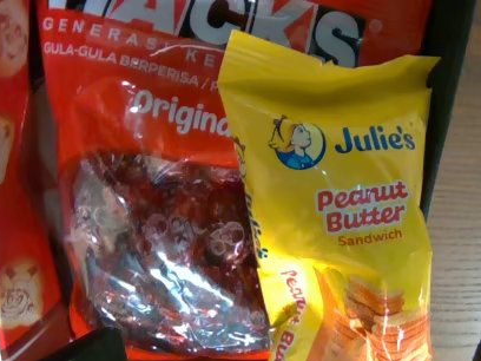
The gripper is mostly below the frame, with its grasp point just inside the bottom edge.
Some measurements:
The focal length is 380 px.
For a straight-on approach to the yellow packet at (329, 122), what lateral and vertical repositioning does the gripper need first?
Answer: Right: 0.009 metres / up: 0.051 metres.
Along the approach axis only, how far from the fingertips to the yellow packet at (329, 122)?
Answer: 0.023 metres.
